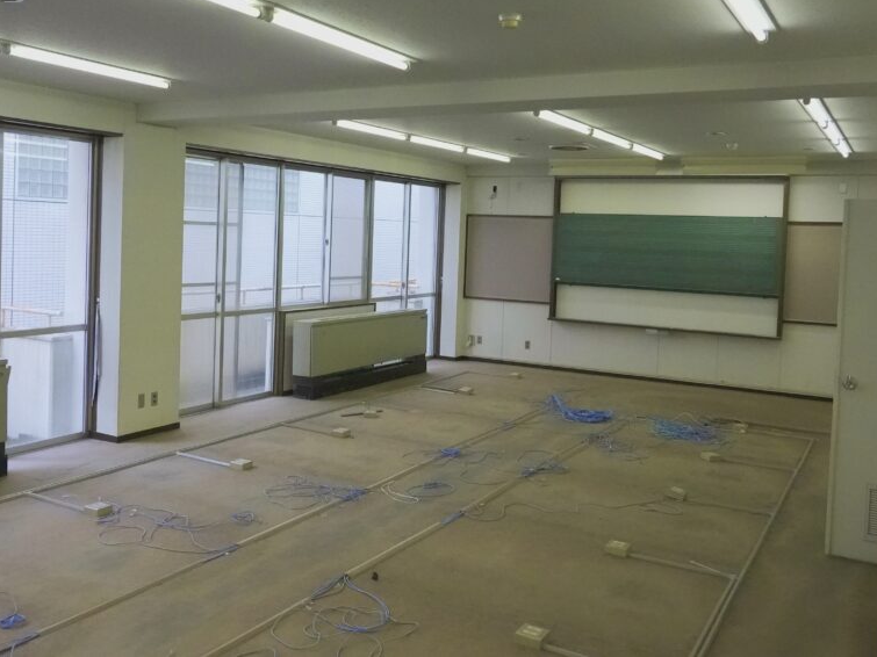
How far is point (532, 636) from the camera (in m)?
3.690
